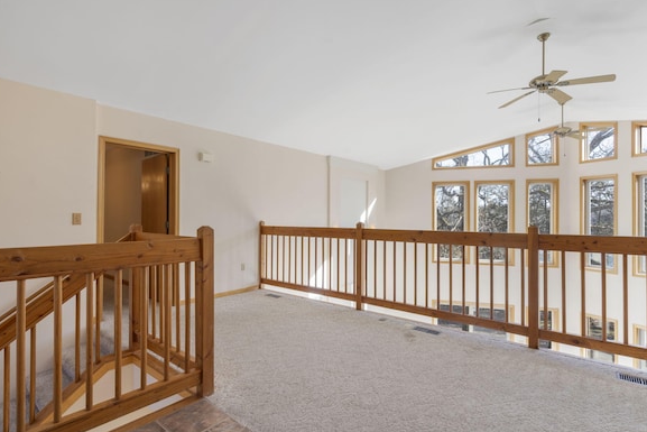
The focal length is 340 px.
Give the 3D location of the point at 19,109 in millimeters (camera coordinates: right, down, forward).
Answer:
(-2584, -906, 2868)

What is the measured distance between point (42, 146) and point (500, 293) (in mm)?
7816

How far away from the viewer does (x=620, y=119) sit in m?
6.17

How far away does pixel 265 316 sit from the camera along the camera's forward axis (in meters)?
3.59

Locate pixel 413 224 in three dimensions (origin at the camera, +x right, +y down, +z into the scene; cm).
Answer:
(216, 21, 810)

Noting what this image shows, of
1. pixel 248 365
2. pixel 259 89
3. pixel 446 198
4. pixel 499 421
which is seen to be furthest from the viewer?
pixel 446 198

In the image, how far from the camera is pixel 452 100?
486cm

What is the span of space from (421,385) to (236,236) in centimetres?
323

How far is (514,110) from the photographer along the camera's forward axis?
18.7ft

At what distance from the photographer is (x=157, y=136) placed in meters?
3.86

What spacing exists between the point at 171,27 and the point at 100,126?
1493mm

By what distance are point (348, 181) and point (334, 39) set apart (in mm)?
4127

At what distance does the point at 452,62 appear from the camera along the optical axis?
3.76 meters

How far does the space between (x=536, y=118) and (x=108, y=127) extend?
271 inches

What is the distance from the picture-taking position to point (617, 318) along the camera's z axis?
621 cm

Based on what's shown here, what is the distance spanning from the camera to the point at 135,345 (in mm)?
2739

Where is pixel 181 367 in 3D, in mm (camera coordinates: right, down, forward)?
(-897, 953, 2133)

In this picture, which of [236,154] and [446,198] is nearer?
[236,154]

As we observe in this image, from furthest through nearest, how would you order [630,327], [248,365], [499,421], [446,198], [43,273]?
[446,198] > [630,327] > [248,365] > [499,421] > [43,273]

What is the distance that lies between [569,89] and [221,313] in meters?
5.83

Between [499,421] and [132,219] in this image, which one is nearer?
[499,421]

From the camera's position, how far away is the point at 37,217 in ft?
9.74

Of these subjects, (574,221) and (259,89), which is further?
(574,221)
